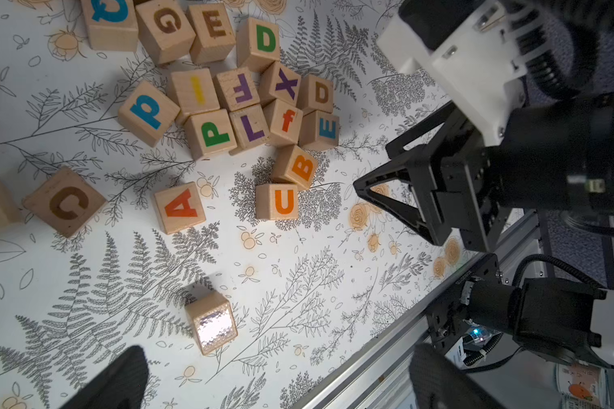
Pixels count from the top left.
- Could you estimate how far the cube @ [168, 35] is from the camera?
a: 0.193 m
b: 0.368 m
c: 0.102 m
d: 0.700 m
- a
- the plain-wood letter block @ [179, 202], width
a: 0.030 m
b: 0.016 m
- a
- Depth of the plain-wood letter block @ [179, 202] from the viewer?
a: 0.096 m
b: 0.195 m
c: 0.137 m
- b
